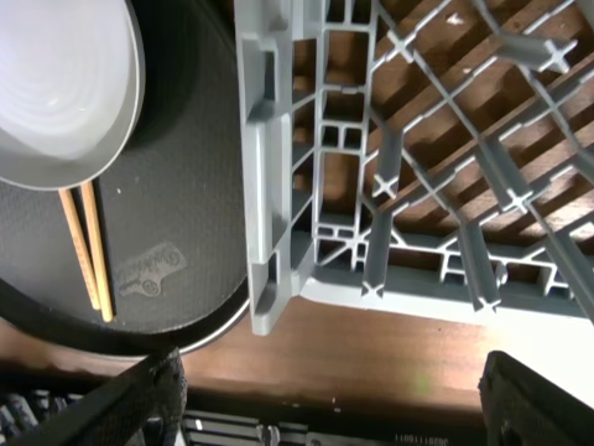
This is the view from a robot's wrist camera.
what's the real distance pixel (443,411) to pixel (269,58)
A. 33.0 inches B. 20.5 inches C. 7.9 inches D. 12.7 inches
Answer: D
Please tell me the depth of pixel (379,58) as seen from the camera.
A. 8.5 inches B. 18.0 inches
Answer: A
From where this photo was taken, how far away is pixel (269,58)?
A. 3.3 inches B. 6.6 inches
Answer: B
